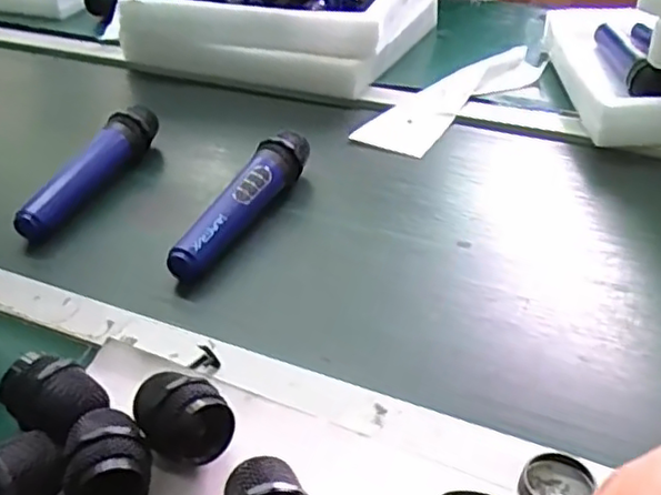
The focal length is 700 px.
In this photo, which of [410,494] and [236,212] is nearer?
[410,494]

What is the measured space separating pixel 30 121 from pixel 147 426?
131.2 cm

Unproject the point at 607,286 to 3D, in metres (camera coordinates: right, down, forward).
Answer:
(0.220, 0.031, 0.547)

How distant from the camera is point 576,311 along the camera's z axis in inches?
20.96

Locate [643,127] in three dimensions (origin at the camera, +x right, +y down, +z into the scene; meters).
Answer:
(0.318, -0.122, 0.691)

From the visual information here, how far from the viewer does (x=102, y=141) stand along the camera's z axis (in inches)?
27.93

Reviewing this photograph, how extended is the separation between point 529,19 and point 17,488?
0.948m

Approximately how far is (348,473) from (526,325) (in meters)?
0.198

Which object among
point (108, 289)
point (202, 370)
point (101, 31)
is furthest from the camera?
point (101, 31)

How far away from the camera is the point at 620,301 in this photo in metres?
0.530

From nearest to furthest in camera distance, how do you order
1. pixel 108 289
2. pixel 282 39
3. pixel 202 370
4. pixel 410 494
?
pixel 410 494, pixel 202 370, pixel 108 289, pixel 282 39

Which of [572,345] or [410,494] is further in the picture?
[572,345]

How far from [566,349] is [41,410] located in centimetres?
35.7

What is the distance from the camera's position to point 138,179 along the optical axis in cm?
76.2

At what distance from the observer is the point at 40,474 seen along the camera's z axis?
0.402 metres

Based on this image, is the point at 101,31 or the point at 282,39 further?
the point at 101,31

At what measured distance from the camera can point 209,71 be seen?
0.936 m

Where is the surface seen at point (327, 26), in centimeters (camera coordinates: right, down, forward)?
(-0.4, -26.4, 82.1)

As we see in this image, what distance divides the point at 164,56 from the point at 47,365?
1.968ft

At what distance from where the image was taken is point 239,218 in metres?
0.616

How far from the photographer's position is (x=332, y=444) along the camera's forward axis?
430 millimetres

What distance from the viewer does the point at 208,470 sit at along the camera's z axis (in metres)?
0.421

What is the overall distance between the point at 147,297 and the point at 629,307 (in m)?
0.536
